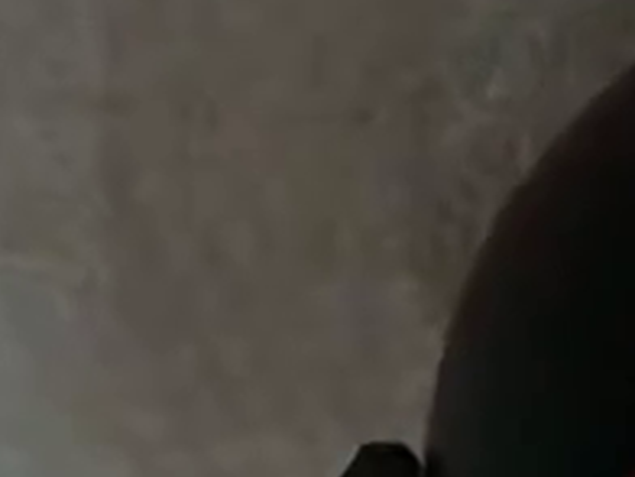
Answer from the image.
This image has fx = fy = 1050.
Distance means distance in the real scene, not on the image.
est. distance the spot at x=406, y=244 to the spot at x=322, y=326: 0.021 meters
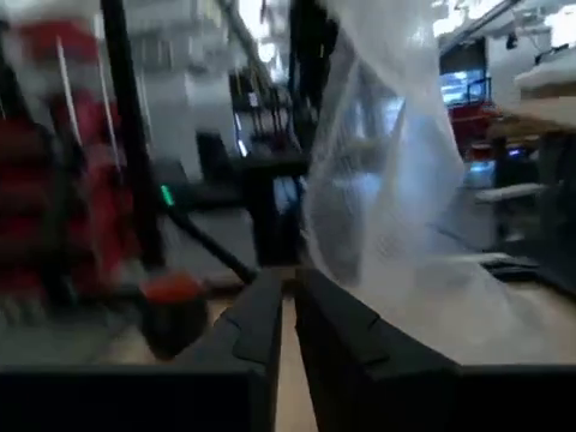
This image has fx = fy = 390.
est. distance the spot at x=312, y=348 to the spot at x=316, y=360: 0.003 meters
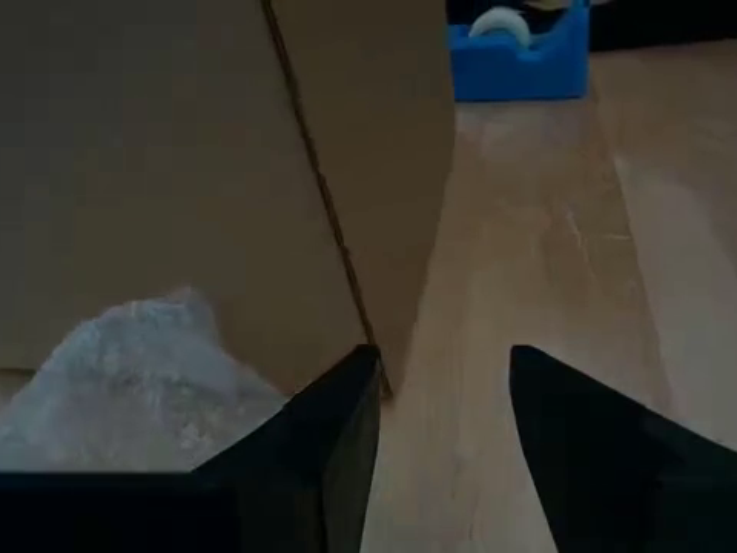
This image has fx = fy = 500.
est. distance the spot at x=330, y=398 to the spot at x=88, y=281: 0.166 meters
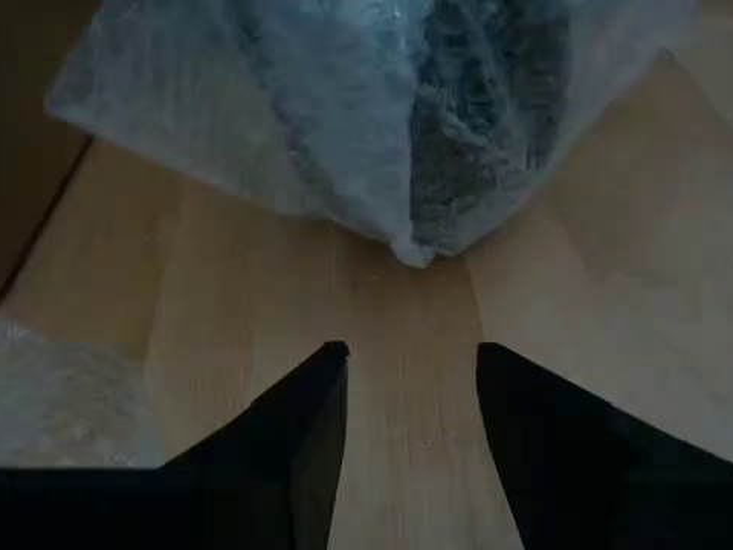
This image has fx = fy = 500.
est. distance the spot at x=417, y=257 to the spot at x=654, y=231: 0.101 meters
